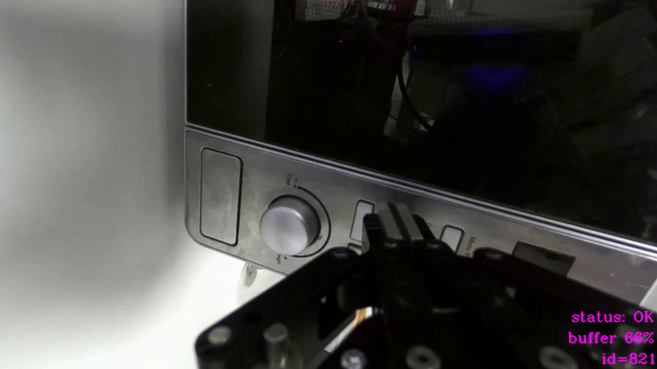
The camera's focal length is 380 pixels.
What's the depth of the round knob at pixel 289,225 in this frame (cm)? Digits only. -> 20.3
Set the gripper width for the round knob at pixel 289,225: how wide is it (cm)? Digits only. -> 3.4
